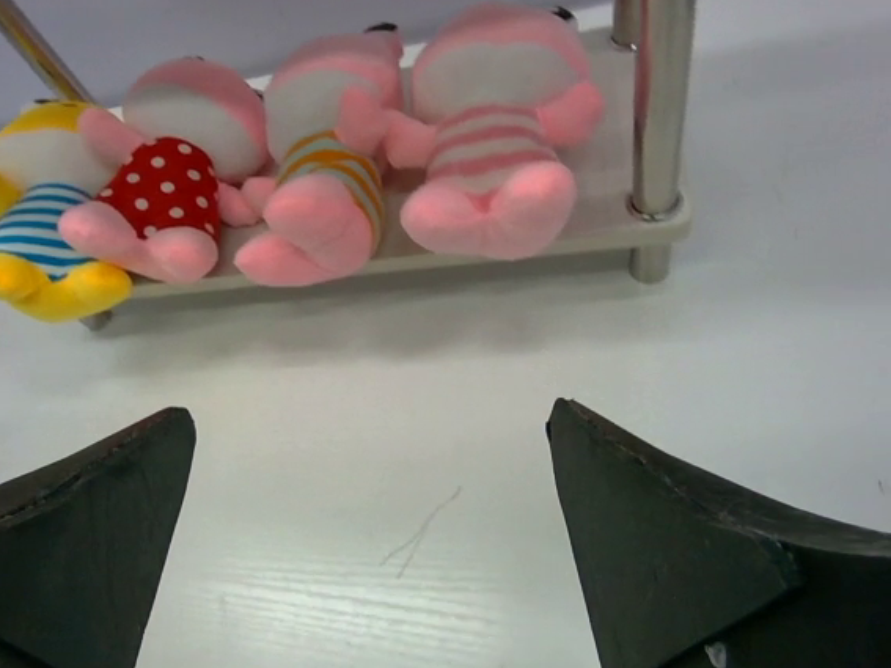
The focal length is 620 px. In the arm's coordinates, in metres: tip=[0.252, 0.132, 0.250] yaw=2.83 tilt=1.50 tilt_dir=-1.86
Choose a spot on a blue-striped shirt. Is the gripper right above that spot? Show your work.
Blue-striped shirt: at (27, 233)
Spot straight below the gripper: (524, 616)
Error right in the picture ≈ -0.280 m
Error up in the picture ≈ 0.229 m
Picture right, in the arm's axes = (cos(yaw), sin(yaw)) = (cos(2.83), sin(2.83)) = (-0.952, 0.307)
Picture up, in the arm's axes = (-sin(yaw), cos(yaw)) = (-0.307, -0.952)
Move = error right × picture right + error up × picture up = -0.280 × (-0.952, 0.307) + 0.229 × (-0.307, -0.952) = (0.196, -0.304) m
Goal = tip + move = (0.252, 0.132) + (0.196, -0.304) = (0.448, -0.172) m
Length of the move = √(0.196² + (-0.304)²) = 0.362 m
Lined up (within 0.02 m)? 0.362 ≥ 0.02, so no
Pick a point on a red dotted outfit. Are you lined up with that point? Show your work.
Red dotted outfit: at (162, 189)
Spot straight below the gripper: (524, 616)
Error right in the picture ≈ -0.184 m
Error up in the picture ≈ 0.249 m
Picture right, in the arm's axes = (cos(yaw), sin(yaw)) = (cos(2.83), sin(2.83)) = (-0.952, 0.307)
Picture up, in the arm's axes = (-sin(yaw), cos(yaw)) = (-0.307, -0.952)
Move = error right × picture right + error up × picture up = -0.184 × (-0.952, 0.307) + 0.249 × (-0.307, -0.952) = (0.099, -0.294) m
Goal = tip + move = (0.252, 0.132) + (0.099, -0.294) = (0.351, -0.162) m
Length of the move = √(0.099² + (-0.294)²) = 0.310 m
Lined up (within 0.02 m)? 0.310 ≥ 0.02, so no
